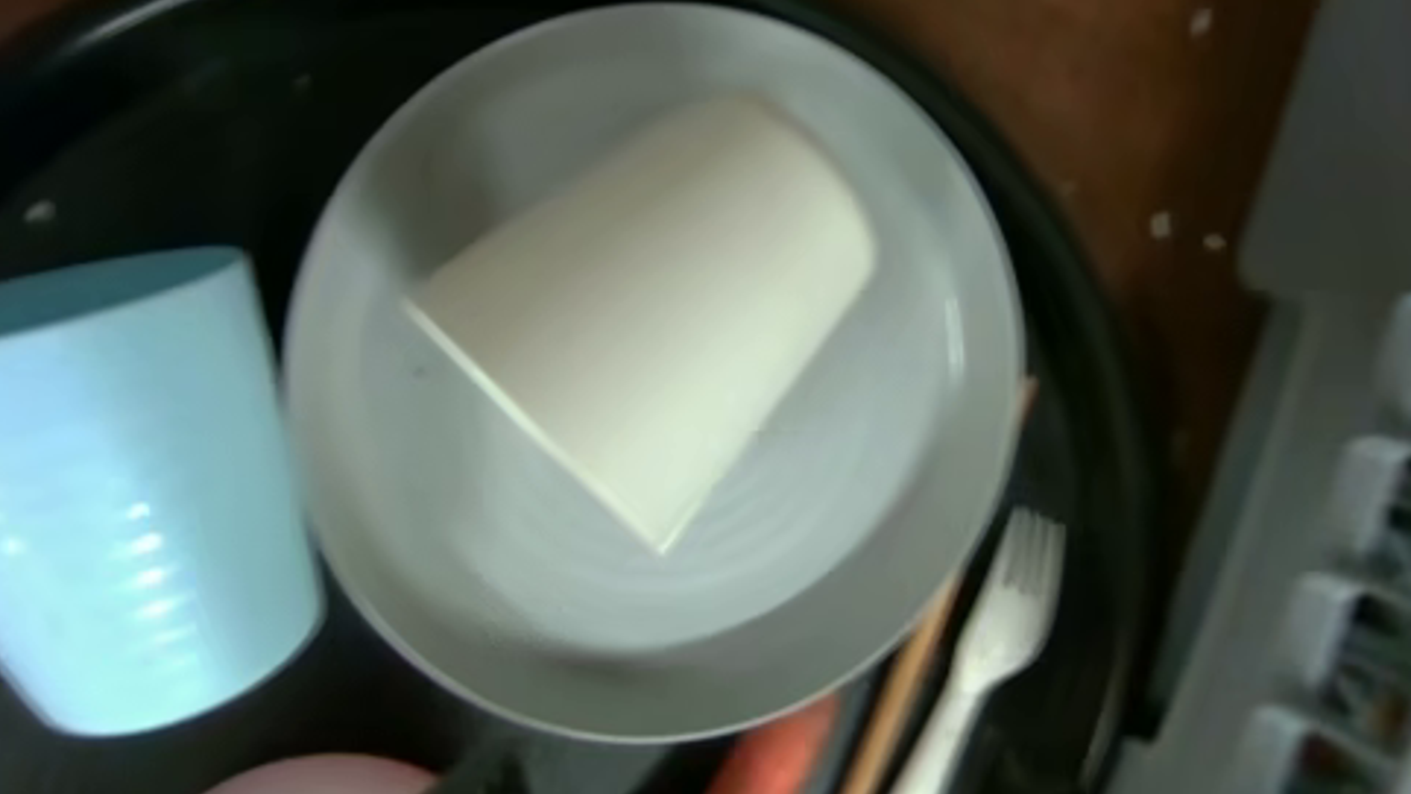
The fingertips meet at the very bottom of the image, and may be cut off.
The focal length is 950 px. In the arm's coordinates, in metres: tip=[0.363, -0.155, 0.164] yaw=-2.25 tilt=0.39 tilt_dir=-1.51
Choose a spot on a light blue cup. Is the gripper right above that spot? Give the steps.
Light blue cup: at (60, 452)
Where the gripper would land: (615, 531)
Gap right in the image ≈ -0.093 m
Gap up in the image ≈ 0.018 m
Image right, in the arm's axes = (cos(yaw), sin(yaw)) = (cos(-2.25), sin(-2.25)) = (-0.628, -0.778)
Image up, in the arm's axes = (-sin(yaw), cos(yaw)) = (0.778, -0.628)
Move = gap right × image right + gap up × image up = -0.093 × (-0.628, -0.778) + 0.018 × (0.778, -0.628) = (0.072, 0.061) m
Goal = tip + move = (0.363, -0.155) + (0.072, 0.061) = (0.435, -0.094) m
Distance to move = √(0.072² + 0.061²) = 0.094 m
Lined up (within 0.02 m)? 0.094 ≥ 0.02, so no
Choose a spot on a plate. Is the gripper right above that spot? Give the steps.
Plate: at (613, 643)
Where the gripper would land: (615, 531)
Gap right in the image ≈ 0.010 m
Gap up in the image ≈ -0.055 m
Image right, in the arm's axes = (cos(yaw), sin(yaw)) = (cos(-2.25), sin(-2.25)) = (-0.628, -0.778)
Image up, in the arm's axes = (-sin(yaw), cos(yaw)) = (0.778, -0.628)
Move = gap right × image right + gap up × image up = 0.010 × (-0.628, -0.778) + (-0.055) × (0.778, -0.628) = (-0.049, 0.027) m
Goal = tip + move = (0.363, -0.155) + (-0.049, 0.027) = (0.314, -0.128) m
Distance to move = √((-0.049)² + 0.027²) = 0.056 m
Lined up (within 0.02 m)? 0.056 ≥ 0.02, so no
